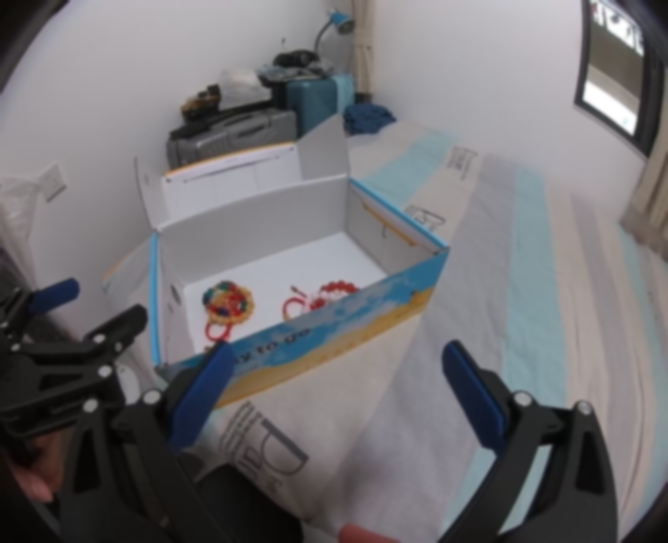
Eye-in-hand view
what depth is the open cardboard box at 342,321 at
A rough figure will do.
Around 0.26 meters
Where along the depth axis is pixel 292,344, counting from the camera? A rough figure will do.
Around 0.24 meters
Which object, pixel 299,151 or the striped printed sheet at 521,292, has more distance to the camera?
Pixel 299,151
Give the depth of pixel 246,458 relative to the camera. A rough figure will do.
Around 0.22 meters
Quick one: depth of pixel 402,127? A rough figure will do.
Around 1.03 meters
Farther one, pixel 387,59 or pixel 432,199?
Pixel 387,59
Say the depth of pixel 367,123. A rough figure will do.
Around 1.01 meters
